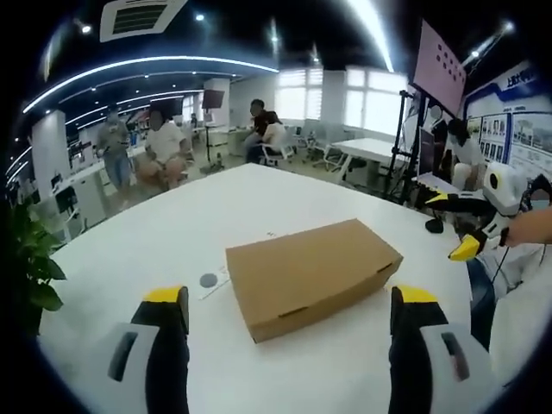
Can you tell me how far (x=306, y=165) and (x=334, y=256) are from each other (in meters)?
3.670

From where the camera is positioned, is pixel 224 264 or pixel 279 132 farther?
pixel 279 132

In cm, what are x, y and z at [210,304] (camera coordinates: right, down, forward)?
(-14.5, 18.1, 29.6)

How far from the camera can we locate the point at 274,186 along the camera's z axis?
0.798 meters

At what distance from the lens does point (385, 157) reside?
1.766 meters

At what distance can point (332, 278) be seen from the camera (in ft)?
0.847

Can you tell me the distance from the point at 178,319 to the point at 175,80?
652.7 centimetres

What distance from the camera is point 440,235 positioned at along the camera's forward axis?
49.9cm

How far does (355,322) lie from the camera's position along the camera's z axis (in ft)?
0.891

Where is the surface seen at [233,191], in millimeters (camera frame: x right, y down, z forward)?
(-223, -80, 744)

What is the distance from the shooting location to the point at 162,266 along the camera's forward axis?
35.5 centimetres

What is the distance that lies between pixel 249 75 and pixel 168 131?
15.428 feet

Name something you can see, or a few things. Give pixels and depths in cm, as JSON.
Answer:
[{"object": "cardboard shoe box", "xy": [312, 274], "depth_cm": 26.5}, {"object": "white bench", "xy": [172, 233], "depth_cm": 47.1}]

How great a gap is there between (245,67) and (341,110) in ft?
10.331

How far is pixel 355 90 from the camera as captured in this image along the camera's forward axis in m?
3.680

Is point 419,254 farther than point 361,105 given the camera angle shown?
No

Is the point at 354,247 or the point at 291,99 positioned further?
the point at 291,99

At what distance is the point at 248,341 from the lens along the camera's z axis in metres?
0.239
